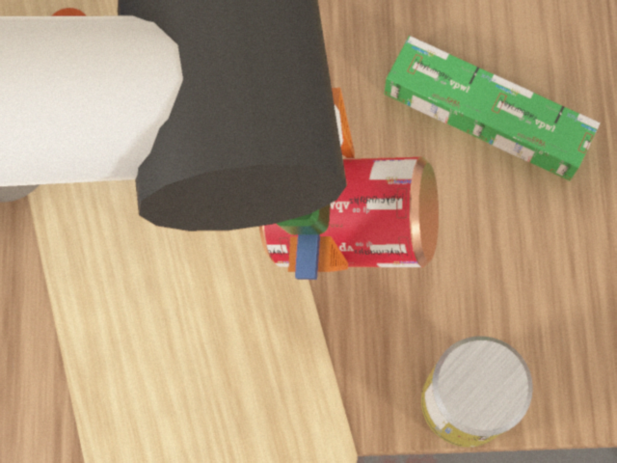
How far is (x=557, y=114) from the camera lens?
960mm

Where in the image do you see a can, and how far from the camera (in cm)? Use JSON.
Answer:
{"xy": [476, 392], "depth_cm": 82.8}

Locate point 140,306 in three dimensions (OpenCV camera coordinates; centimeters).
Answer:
(-14.3, 6.3, 95.9)

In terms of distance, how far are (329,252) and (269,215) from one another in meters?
0.109

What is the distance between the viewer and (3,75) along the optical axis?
0.492 meters

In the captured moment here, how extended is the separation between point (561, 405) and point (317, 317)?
21.5 centimetres

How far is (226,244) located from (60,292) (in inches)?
5.78

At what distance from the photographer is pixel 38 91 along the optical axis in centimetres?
49.6

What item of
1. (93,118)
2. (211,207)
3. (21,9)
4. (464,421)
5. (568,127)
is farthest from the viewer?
(21,9)

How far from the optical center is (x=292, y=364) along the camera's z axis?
0.943 m

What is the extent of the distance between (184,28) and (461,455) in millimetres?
1428

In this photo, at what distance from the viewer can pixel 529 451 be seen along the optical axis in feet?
6.032

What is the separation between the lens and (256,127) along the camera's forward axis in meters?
0.507

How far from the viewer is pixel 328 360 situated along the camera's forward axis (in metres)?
0.944

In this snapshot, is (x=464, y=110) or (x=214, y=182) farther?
(x=464, y=110)

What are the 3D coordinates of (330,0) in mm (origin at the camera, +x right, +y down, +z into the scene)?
(20, -211, 1034)

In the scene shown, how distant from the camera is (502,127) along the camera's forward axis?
3.143ft

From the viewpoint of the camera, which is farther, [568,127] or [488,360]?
[568,127]
